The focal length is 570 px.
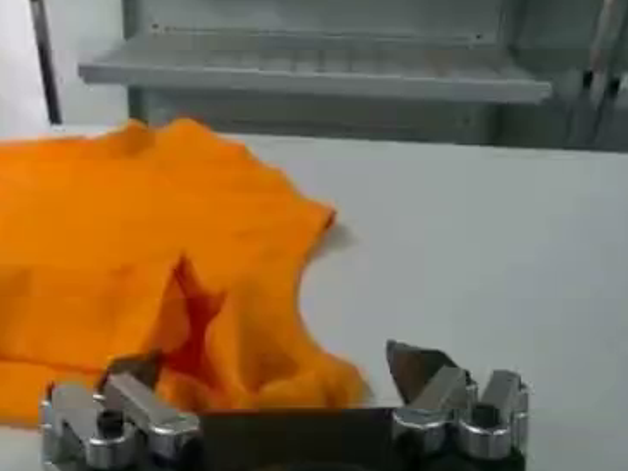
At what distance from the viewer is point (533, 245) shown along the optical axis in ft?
1.287

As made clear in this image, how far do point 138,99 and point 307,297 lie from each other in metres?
1.268

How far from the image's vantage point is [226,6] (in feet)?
4.510

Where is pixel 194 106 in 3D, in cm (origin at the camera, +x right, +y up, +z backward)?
(-31.2, 33.4, -146.1)

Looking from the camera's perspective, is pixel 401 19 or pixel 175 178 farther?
pixel 401 19

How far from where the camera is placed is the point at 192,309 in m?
0.279

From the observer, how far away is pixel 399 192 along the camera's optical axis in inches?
18.03

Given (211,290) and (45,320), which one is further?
(211,290)

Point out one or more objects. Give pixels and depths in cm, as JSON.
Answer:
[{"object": "shirt", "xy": [16, 238], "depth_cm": 35.9}]

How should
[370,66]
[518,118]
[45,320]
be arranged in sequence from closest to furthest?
1. [45,320]
2. [370,66]
3. [518,118]

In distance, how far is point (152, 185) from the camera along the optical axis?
44.6cm

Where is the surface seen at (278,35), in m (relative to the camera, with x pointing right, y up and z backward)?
(-0.087, 0.478, -1.367)

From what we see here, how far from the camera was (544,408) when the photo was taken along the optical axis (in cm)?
25.8

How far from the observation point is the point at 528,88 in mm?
1082

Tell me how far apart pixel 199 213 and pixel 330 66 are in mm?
814

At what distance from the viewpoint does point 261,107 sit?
1452mm

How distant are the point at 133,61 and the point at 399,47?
1.948 ft

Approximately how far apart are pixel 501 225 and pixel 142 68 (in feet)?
2.896
